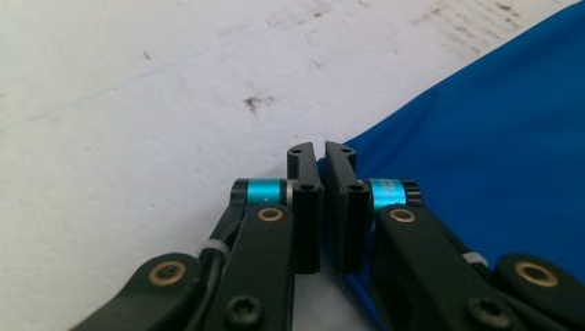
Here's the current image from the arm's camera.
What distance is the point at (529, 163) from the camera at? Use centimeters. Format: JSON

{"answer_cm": 11.6}

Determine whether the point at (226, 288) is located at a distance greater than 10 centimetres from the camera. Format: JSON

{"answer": false}

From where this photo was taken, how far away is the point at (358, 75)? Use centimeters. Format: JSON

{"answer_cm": 15.0}

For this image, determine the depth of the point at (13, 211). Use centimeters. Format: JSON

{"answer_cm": 10.2}

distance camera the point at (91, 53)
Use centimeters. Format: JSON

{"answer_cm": 14.1}

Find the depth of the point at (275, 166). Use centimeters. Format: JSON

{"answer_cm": 12.0}

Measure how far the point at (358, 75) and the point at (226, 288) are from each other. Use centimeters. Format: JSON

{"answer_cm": 12.6}

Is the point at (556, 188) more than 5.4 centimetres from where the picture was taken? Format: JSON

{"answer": true}

